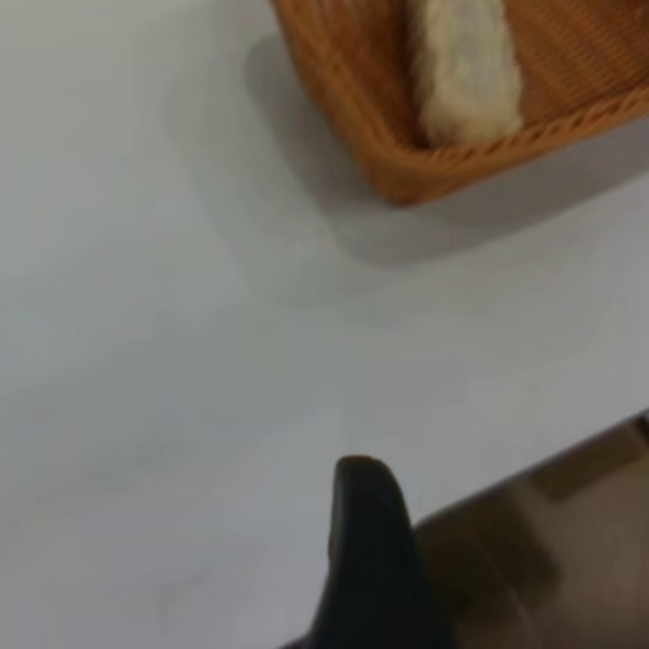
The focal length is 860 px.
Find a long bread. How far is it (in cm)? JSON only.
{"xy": [466, 60], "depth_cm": 51.5}
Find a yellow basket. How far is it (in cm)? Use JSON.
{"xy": [411, 166], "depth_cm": 43.9}
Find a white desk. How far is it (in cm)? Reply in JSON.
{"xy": [62, 328], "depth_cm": 50.7}
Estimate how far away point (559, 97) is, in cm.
55.8
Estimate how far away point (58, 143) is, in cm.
56.9
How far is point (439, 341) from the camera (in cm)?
49.5
